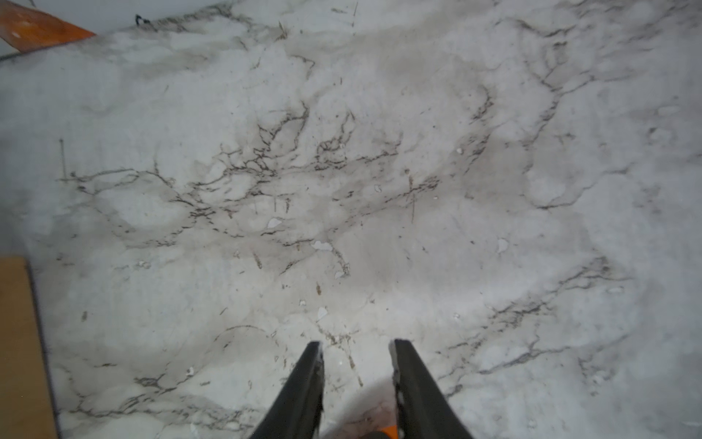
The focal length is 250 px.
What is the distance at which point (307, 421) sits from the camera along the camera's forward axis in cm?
7.9

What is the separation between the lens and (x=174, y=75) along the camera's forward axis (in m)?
0.145

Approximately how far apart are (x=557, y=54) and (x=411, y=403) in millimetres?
176

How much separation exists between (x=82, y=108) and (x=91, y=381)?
0.481ft

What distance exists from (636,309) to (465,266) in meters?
0.086

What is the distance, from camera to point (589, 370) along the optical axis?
0.123 metres

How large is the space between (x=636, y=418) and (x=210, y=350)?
8.58 inches

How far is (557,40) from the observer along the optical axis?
0.134 m

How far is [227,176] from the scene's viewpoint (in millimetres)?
139

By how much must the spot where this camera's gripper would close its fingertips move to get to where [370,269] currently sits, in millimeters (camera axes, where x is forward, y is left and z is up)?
(36, -10, 25)

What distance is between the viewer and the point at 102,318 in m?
0.138

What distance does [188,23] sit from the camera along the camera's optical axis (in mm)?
148

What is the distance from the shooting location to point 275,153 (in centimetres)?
13.9

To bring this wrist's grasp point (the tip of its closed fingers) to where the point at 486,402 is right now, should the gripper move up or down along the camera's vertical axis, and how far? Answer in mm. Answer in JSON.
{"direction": "down", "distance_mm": 36}

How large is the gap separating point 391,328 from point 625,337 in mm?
116

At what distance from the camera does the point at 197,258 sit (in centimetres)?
13.7

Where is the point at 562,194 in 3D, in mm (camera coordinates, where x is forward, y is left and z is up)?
(129, -111, 12)

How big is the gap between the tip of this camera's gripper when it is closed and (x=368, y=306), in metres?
0.037

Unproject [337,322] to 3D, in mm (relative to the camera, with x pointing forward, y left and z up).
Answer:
(131, 8, -51)

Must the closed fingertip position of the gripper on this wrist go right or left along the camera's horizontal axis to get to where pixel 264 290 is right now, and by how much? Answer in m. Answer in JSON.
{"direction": "left", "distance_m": 0.048}

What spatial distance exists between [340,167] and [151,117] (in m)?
0.116

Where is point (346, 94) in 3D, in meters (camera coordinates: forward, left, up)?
(0.139, 0.003, 0.065)
